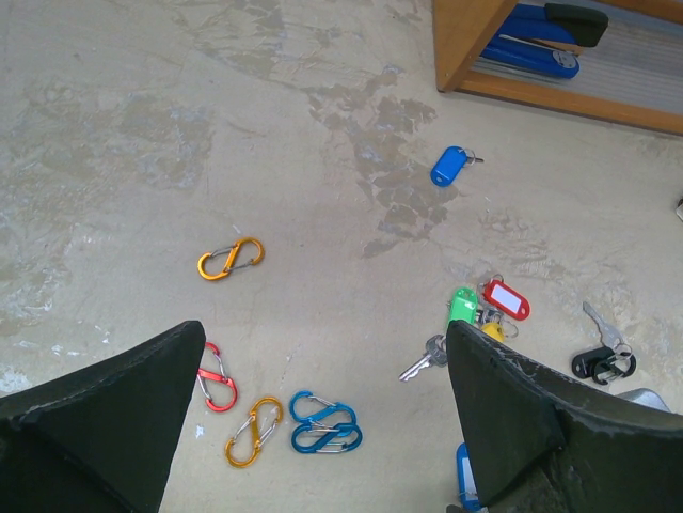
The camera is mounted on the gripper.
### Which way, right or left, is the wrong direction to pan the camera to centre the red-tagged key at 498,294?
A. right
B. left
B.

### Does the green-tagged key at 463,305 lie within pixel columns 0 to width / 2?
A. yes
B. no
B.

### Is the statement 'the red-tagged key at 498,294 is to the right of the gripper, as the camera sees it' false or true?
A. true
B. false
A.

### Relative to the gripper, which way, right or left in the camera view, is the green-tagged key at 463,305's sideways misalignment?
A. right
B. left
A.

